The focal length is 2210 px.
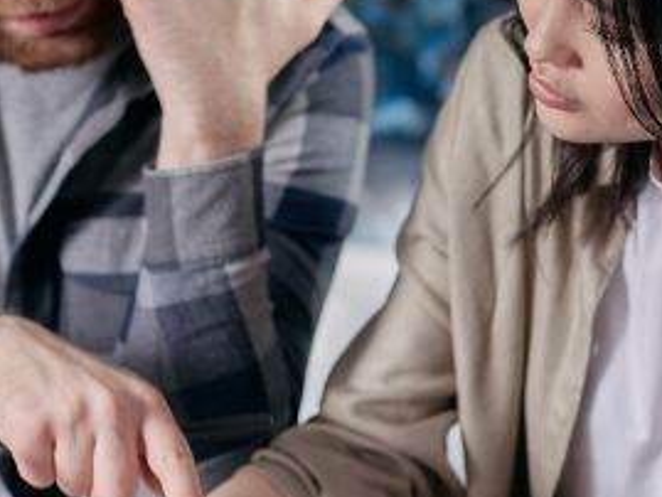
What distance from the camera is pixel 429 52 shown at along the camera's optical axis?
116 inches

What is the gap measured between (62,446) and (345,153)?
0.50 m

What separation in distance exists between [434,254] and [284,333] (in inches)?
7.9

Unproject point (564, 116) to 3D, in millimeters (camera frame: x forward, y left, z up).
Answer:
(1462, -154, 87)

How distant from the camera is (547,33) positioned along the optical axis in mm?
1441

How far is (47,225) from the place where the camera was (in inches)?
72.4

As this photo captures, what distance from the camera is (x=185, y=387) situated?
1.74m

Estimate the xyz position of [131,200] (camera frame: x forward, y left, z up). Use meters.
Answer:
(1.84, 0.17, 0.04)

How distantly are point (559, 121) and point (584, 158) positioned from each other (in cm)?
15

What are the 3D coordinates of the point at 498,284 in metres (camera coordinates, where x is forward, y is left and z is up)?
(1.64, -0.12, -0.03)

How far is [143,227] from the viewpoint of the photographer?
181 centimetres

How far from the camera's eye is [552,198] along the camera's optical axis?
161 centimetres

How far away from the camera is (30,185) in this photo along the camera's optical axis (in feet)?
6.04

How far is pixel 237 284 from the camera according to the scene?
1718 millimetres

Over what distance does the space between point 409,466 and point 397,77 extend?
1.37 meters

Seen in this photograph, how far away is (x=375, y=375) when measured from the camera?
5.44ft

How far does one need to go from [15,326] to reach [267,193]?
32 centimetres
